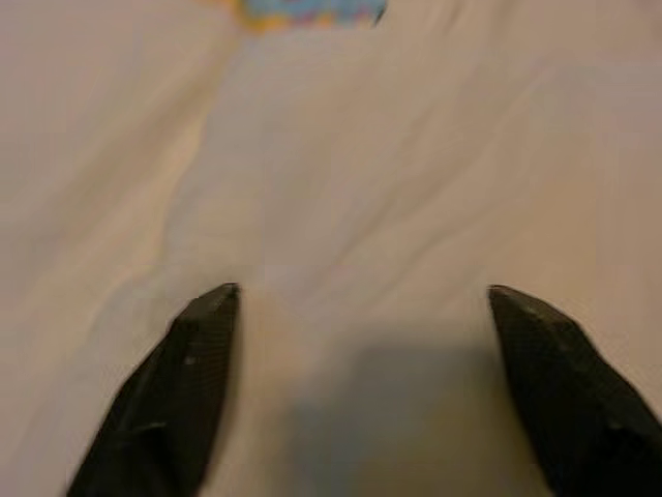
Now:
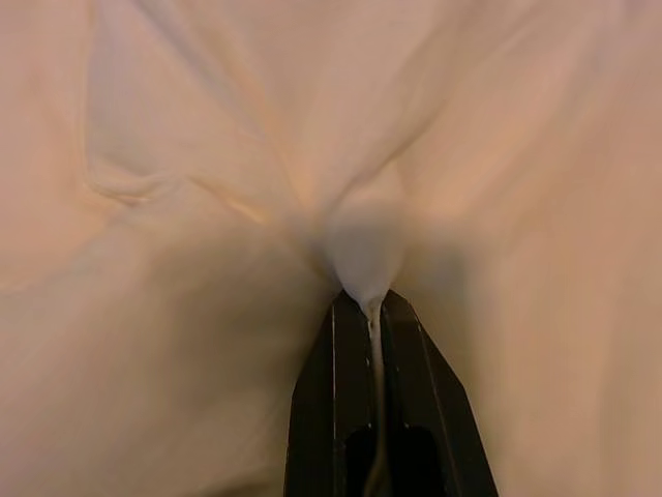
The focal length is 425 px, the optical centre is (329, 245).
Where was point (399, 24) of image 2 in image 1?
[475, 161]
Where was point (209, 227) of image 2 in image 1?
[381, 334]
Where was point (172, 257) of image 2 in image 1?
[360, 363]
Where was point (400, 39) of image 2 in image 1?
[479, 171]
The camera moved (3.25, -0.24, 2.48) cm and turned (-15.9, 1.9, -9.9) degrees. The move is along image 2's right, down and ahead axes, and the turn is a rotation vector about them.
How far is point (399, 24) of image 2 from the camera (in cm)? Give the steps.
Match in image 1: (475, 161)
Lens distortion: small
With the camera's turn undone = (475, 161) rotated by (15.9, -1.9, 9.9) degrees = (496, 59)
Shift in x = 496 - 399 = 97 px
Pixels from centre = 496 - 329 = 167 px
Depth = (focal length * move right - pixels from centre * move ahead) / shift = (425 * 3.25 - 167 * 2.48) / 97 = (1381.25 - 414.16) / 97 = 967.09 / 97 = 10.0 cm
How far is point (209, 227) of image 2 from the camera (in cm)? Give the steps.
Match in image 1: (381, 334)
Lens distortion: small
With the camera's turn undone = (381, 334) rotated by (15.9, -1.9, 9.9) degrees = (360, 221)
Shift in x = 360 - 209 = 151 px
Pixels from centre = 360 - 329 = 31 px
Depth = (focal length * move right - pixels from centre * move ahead) / shift = (425 * 3.25 - 31 * 2.48) / 151 = (1381.25 - 76.88) / 151 = 1304.37 / 151 = 8.6 cm
